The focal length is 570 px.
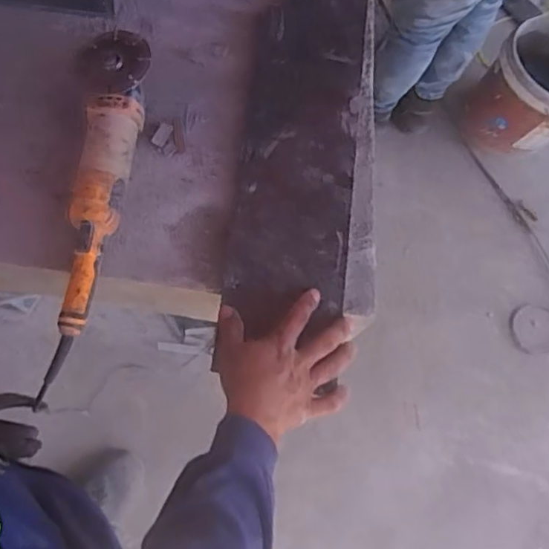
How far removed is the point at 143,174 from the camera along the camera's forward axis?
29.60 inches

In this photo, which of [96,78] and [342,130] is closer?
[96,78]

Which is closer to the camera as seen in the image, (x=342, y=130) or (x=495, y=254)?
(x=342, y=130)

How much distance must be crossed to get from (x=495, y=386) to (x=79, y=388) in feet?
3.308

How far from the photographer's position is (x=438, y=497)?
1473 millimetres

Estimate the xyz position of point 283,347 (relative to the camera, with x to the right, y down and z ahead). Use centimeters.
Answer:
(0.4, 7.2, 65.0)

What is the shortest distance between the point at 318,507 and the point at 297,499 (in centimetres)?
4.7

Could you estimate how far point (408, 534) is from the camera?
1.429m

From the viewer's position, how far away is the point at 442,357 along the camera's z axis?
61.95 inches

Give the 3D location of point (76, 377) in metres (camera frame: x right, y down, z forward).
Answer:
(-0.473, 0.235, 1.361)

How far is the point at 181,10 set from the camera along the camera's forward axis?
0.859 meters

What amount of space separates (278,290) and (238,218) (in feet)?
0.345

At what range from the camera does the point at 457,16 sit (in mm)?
1216

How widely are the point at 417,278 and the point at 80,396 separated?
3.029ft

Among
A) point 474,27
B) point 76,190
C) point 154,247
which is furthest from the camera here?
point 474,27

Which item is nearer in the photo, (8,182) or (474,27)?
(8,182)

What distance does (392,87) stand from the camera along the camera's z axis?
149.6 centimetres

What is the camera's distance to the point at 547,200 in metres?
1.744

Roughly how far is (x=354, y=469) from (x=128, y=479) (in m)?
0.517

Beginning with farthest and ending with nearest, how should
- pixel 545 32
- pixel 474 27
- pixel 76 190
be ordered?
pixel 545 32
pixel 474 27
pixel 76 190

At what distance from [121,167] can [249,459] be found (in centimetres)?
36.6

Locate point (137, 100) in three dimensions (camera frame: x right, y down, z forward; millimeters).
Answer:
(-182, -229, 710)

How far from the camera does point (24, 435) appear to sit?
64.9cm
